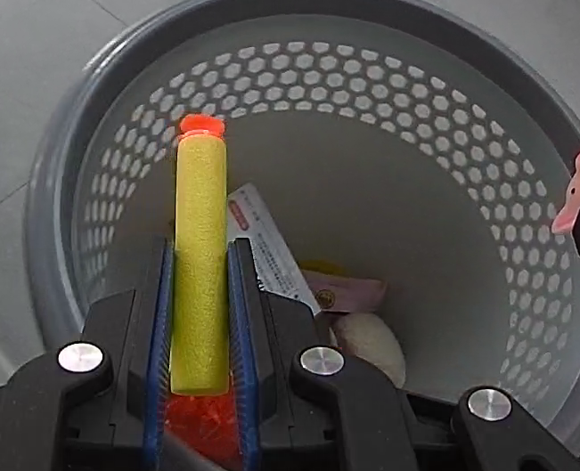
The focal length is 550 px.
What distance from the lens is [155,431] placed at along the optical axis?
0.237 feet

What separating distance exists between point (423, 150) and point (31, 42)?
3.672 feet

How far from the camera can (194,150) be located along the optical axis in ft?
0.44

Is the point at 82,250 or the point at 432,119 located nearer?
the point at 82,250

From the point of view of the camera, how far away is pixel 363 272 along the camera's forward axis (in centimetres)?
42.2

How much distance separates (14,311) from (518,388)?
838 millimetres

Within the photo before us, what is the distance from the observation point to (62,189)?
6.96 inches

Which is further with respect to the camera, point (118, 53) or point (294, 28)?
point (294, 28)

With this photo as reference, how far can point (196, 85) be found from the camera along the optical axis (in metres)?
0.27

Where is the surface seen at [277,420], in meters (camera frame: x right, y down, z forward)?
(-0.001, 0.027, 0.076)

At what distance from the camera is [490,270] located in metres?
0.33

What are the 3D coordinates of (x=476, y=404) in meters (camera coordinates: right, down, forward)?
(0.027, 0.025, 0.074)

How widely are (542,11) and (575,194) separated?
5.661 ft

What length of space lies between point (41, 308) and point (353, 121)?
0.754ft

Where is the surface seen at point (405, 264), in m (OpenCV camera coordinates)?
(0.083, 0.023, 0.388)

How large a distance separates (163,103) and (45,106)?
943 millimetres

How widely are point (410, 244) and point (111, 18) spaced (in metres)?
1.11

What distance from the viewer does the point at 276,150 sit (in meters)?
0.34

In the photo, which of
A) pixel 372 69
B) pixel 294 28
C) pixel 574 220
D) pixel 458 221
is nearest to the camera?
pixel 574 220

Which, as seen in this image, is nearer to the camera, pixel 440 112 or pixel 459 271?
pixel 440 112

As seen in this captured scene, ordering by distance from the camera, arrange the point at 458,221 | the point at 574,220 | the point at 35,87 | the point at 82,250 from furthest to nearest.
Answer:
the point at 35,87
the point at 458,221
the point at 82,250
the point at 574,220

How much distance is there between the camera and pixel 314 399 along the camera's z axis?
3.15 inches

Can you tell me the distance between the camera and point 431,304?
377mm
